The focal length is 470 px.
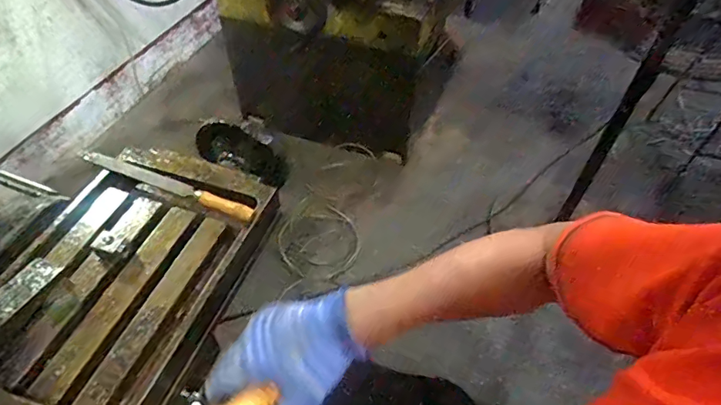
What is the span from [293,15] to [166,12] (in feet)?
4.422

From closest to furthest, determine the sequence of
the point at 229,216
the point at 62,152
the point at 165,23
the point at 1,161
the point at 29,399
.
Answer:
the point at 29,399, the point at 229,216, the point at 1,161, the point at 62,152, the point at 165,23

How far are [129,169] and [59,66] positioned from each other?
1424 millimetres

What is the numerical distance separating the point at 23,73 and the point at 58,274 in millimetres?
1466

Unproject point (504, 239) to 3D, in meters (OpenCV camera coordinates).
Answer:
(0.128, 0.033, 0.422)

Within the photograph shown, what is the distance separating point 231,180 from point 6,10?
4.481 feet

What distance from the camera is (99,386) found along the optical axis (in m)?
0.487

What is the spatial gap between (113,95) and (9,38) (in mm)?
485

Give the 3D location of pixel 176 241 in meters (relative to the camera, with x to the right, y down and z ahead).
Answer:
(-0.231, 0.049, 0.593)

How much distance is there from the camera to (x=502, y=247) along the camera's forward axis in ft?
1.357

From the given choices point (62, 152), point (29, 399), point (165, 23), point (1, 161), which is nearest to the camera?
point (29, 399)

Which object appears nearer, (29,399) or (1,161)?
(29,399)

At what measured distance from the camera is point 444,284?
40.7cm

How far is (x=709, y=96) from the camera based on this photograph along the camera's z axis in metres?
0.323

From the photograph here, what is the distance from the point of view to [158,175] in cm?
63.8

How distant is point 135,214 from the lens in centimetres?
58.8

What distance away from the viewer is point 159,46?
7.384 ft

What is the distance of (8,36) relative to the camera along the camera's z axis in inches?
59.80

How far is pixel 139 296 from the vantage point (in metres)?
0.541

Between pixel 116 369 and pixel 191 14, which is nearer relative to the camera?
pixel 116 369

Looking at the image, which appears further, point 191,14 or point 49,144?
point 191,14

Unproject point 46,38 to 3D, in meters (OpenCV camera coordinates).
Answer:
(-1.081, -0.564, 1.635)

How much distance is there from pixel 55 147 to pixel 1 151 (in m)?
0.195
